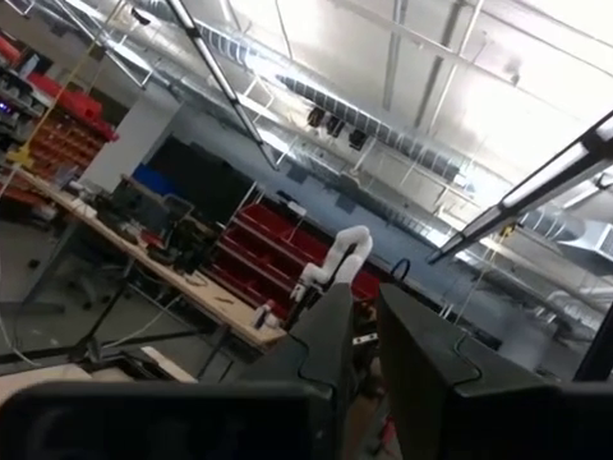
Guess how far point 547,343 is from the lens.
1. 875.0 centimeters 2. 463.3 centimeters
2

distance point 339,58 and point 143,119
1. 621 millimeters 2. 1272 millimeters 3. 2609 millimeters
3

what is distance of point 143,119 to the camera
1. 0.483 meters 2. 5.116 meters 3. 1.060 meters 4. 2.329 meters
2

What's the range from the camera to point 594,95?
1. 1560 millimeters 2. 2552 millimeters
2

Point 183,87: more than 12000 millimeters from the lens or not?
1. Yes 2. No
2

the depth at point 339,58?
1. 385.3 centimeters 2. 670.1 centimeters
1

